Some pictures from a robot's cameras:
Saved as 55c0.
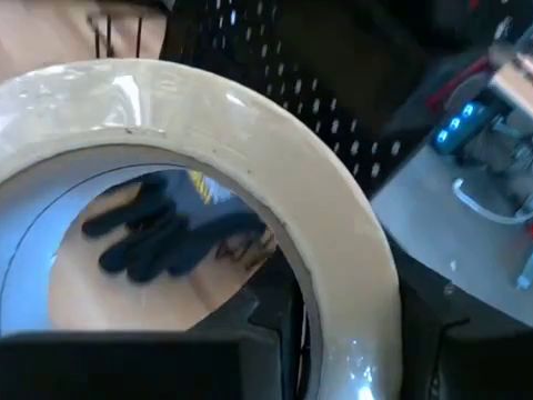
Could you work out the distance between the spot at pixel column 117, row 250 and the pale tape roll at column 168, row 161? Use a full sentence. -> The spot at pixel column 117, row 250 and the pale tape roll at column 168, row 161 are 210 mm apart.
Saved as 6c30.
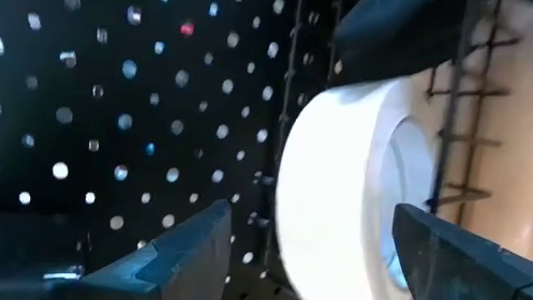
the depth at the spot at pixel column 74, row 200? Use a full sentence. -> The spot at pixel column 74, row 200 is at a depth of 161 mm.
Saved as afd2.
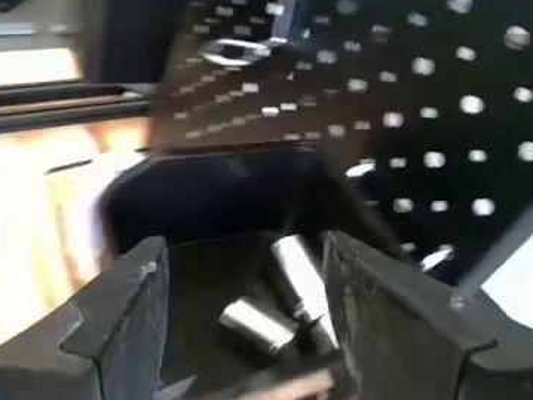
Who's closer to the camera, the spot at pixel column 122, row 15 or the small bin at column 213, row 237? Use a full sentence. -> In the comparison between the spot at pixel column 122, row 15 and the small bin at column 213, row 237, the closer to the camera is the small bin at column 213, row 237.
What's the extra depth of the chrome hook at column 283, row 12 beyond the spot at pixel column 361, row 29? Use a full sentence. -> How much farther the chrome hook at column 283, row 12 is than the spot at pixel column 361, row 29 from the camera: 34 mm.
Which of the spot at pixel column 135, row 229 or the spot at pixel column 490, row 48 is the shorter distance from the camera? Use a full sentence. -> Comparing how far the spot at pixel column 135, row 229 and the spot at pixel column 490, row 48 are from the camera, the nearer is the spot at pixel column 490, row 48.
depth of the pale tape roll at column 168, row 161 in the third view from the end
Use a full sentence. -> The camera is separated from the pale tape roll at column 168, row 161 in the third view from the end by 79 mm.
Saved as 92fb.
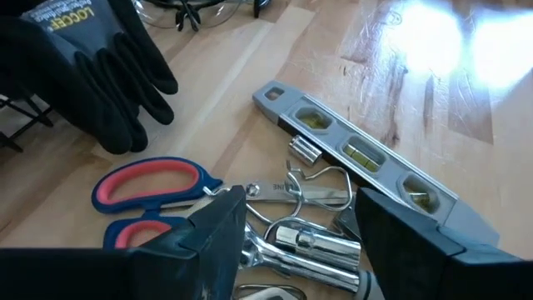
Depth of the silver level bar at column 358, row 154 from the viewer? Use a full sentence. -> The silver level bar at column 358, row 154 has a depth from the camera of 229 mm.
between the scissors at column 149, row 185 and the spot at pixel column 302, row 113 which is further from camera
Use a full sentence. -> In terms of distance to the camera, between the scissors at column 149, row 185 and the spot at pixel column 302, row 113 the larger belongs to the spot at pixel column 302, row 113.
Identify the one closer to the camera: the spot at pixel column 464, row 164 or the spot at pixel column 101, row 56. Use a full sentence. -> Between the spot at pixel column 464, row 164 and the spot at pixel column 101, row 56, the one that comes first in depth is the spot at pixel column 101, row 56.
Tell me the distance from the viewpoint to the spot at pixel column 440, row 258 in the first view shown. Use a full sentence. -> The spot at pixel column 440, row 258 in the first view shown has a depth from the camera of 1816 mm.
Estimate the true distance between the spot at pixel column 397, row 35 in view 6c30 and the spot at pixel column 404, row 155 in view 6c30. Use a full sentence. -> Between the spot at pixel column 397, row 35 in view 6c30 and the spot at pixel column 404, row 155 in view 6c30, the distance is 54 mm.
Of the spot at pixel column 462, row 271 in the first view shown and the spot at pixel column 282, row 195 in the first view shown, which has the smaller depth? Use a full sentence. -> Measured from the camera, the closer of the spot at pixel column 462, row 271 in the first view shown and the spot at pixel column 282, row 195 in the first view shown is the spot at pixel column 282, row 195 in the first view shown.
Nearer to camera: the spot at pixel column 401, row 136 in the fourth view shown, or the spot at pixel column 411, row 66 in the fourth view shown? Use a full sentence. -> From the camera's viewpoint, the closer of the spot at pixel column 401, row 136 in the fourth view shown and the spot at pixel column 411, row 66 in the fourth view shown is the spot at pixel column 401, row 136 in the fourth view shown.
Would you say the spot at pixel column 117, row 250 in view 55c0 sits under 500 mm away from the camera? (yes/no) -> Yes
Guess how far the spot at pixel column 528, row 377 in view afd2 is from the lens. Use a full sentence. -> Measured from the camera, the spot at pixel column 528, row 377 in view afd2 is 55 mm away.
